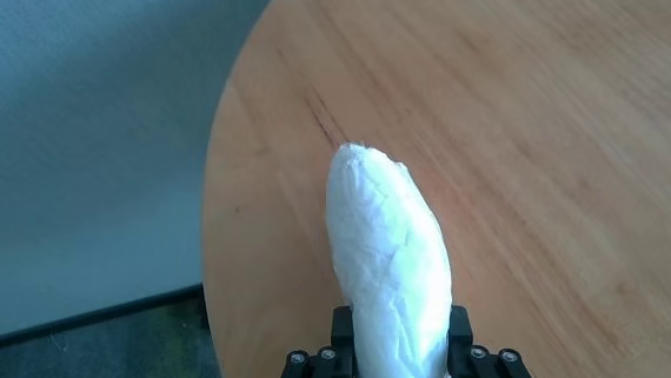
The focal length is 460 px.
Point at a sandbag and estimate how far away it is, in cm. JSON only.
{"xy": [391, 276], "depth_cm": 15.9}
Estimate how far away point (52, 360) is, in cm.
98.5
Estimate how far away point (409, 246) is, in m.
0.166
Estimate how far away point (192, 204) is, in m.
0.708
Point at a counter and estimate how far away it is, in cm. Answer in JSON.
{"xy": [565, 117], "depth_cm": 24.3}
